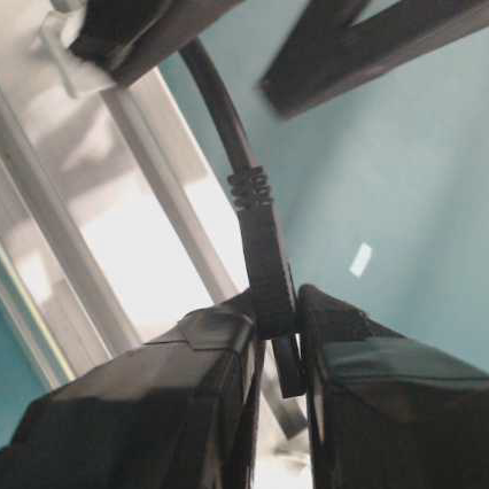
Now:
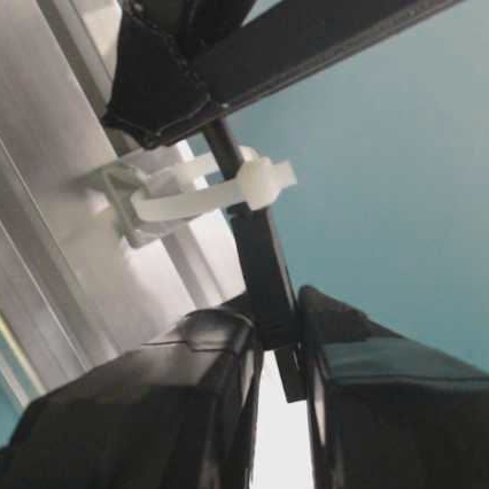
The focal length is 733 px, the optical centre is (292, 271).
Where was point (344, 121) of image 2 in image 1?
[465, 337]
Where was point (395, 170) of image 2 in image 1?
out of view
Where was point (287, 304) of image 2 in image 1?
on the gripper
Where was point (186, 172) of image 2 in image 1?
hidden
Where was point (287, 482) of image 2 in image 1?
out of view
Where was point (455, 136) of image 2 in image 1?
out of view
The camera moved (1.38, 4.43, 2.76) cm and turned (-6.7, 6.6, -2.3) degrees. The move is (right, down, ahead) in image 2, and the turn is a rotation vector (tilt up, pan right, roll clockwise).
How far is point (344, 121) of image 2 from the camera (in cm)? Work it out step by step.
In image 1: (465, 337)
Lens distortion: small
Corrected for the turn = (465, 337) rotated by (6.7, -6.6, 2.3) degrees = (376, 256)
Disparity in y = 256 - 121 = 135 px
Pixels from centre = 256 - 271 = -15 px
Depth = (focal length × move down - pixels from centre × move ahead) / disparity = (733 × 4.43 - (-15) × 2.76) / 135 = (3247.19 - (-41.4)) / 135 = 3288.59 / 135 = 24.4 cm
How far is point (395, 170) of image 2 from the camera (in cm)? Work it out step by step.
In image 1: out of view, so can't triangulate
Depth by eye ≈ 25.5 cm
